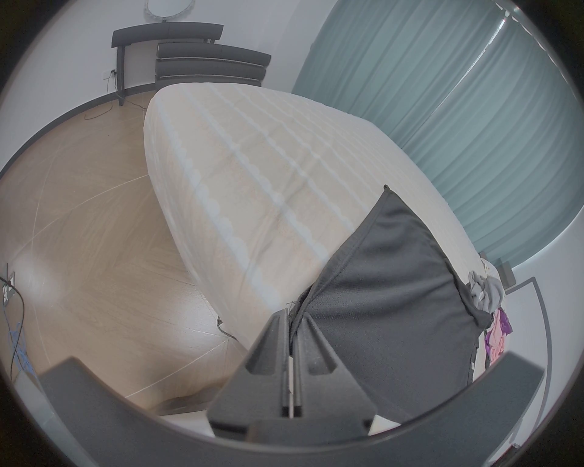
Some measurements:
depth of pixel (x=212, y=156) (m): 0.199
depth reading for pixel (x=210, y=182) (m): 0.180
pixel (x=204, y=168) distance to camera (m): 0.186
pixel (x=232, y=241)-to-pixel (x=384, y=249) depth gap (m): 0.052
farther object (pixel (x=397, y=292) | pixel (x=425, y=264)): pixel (x=425, y=264)
